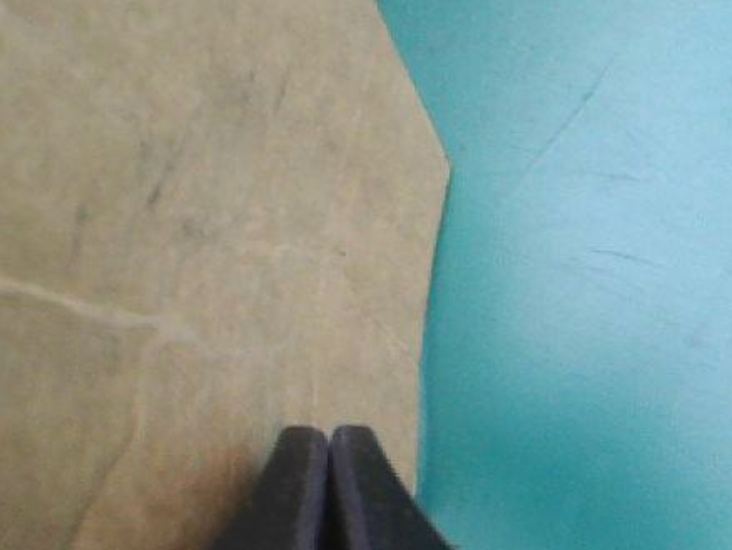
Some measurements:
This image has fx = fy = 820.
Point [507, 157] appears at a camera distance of 23.4 centimeters.
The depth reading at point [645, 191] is 22.4 centimeters.
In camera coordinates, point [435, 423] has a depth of 22.9 centimeters.
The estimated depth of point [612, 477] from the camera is 21.6 centimeters.
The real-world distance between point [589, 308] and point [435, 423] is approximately 5.1 centimeters.
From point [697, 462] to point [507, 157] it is 9.3 centimeters.
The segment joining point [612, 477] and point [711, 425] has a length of 2.7 centimeters.
